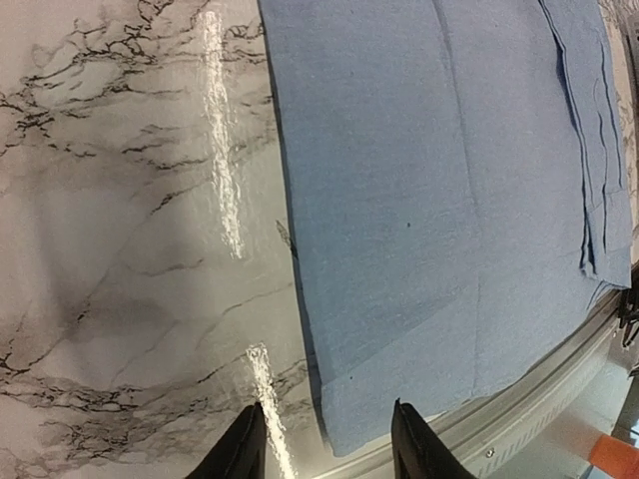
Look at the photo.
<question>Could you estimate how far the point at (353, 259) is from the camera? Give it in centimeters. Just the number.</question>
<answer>13.7</answer>
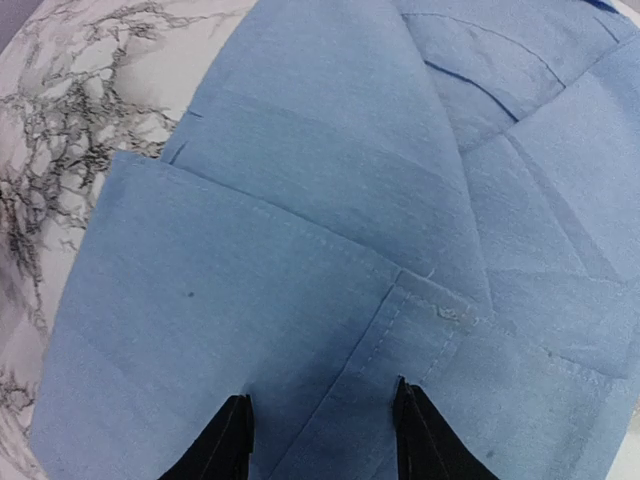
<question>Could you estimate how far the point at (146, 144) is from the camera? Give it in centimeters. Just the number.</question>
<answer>18.0</answer>
